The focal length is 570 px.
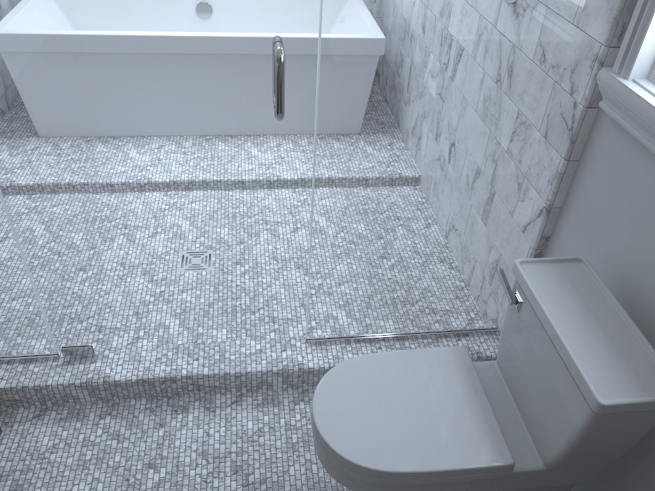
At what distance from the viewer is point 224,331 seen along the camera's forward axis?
3.35m

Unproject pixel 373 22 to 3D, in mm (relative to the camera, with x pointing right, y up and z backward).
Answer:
(384, 1848, -4701)

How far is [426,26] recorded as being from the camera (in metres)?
4.54

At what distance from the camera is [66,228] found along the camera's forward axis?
3626mm

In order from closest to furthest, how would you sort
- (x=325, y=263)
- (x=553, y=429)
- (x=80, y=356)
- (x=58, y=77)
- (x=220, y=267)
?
(x=553, y=429) < (x=80, y=356) < (x=220, y=267) < (x=325, y=263) < (x=58, y=77)

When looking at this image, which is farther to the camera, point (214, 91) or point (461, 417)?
point (214, 91)

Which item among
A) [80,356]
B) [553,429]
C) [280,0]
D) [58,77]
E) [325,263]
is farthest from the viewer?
[280,0]

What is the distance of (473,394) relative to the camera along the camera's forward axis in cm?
143

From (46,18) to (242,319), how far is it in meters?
2.94

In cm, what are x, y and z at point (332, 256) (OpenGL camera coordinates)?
(4, -8, -381)

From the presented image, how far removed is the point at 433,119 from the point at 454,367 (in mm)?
3231

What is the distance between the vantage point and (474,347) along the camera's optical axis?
2031 millimetres

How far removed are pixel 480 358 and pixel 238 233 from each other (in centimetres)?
208

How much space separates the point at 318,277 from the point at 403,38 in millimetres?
2381

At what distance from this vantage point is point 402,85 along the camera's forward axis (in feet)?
15.7

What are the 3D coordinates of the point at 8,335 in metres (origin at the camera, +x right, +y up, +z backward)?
(-1.89, -0.53, -3.36)

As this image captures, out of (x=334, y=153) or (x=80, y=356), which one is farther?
(x=334, y=153)

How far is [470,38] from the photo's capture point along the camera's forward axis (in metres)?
4.20

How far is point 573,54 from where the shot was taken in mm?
3866

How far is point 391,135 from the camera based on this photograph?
4.73 meters

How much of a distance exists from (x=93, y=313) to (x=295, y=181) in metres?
1.62

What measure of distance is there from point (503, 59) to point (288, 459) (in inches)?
131

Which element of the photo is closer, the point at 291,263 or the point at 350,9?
the point at 291,263
